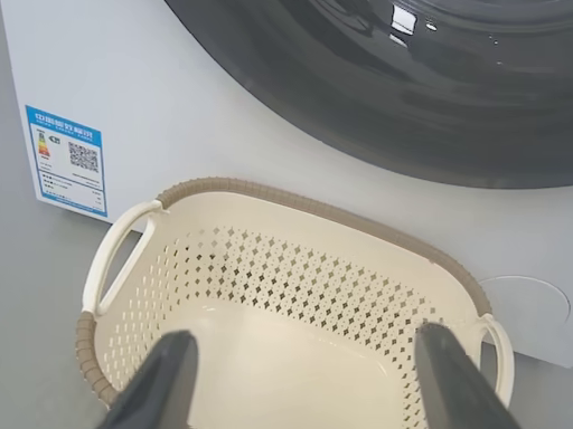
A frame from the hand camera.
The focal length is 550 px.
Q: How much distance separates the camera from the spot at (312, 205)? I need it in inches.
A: 17.9 in
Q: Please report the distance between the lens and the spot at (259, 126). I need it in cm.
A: 42.1 cm
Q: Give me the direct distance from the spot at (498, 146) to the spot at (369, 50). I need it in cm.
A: 10.0 cm
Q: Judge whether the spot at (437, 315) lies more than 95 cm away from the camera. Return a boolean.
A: false
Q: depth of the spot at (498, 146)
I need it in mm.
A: 339 mm
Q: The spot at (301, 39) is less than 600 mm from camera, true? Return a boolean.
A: true
